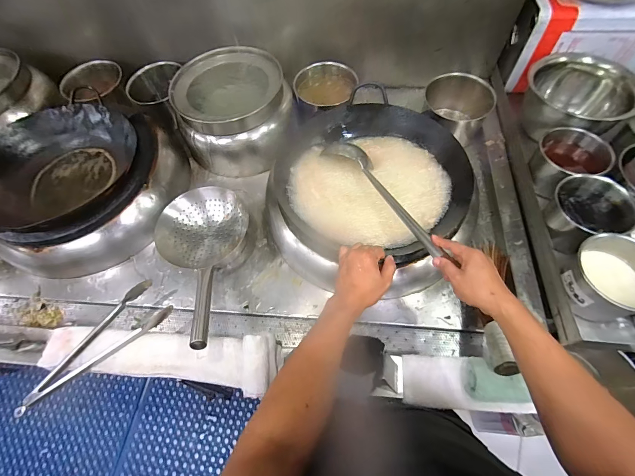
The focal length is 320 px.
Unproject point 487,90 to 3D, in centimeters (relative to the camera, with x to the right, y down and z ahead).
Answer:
(49.9, -43.2, 92.4)

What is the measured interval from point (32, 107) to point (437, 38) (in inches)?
53.59

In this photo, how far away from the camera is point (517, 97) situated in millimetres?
966

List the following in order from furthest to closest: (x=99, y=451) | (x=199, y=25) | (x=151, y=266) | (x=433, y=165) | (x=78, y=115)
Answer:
(x=99, y=451)
(x=199, y=25)
(x=78, y=115)
(x=151, y=266)
(x=433, y=165)

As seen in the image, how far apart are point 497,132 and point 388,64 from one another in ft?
1.427

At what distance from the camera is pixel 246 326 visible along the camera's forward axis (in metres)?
0.770

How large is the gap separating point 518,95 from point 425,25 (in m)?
0.358

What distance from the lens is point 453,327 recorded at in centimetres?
71.0

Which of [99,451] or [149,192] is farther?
[99,451]

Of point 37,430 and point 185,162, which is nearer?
point 185,162

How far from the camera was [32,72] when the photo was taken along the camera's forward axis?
107.9 centimetres

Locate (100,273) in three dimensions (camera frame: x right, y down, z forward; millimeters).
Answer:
(-600, 99, 880)

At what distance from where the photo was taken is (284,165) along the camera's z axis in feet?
3.375

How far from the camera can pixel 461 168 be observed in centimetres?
74.7

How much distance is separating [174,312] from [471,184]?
788 mm

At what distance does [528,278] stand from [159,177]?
0.988 metres

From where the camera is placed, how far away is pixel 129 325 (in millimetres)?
794

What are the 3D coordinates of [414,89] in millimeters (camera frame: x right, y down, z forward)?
(343, -525, 1117)

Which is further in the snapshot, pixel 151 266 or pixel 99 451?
pixel 99 451

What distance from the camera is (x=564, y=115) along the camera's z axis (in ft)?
2.618

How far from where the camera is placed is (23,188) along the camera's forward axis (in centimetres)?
88.6

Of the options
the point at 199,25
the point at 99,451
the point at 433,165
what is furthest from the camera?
the point at 99,451

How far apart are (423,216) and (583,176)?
34.4cm
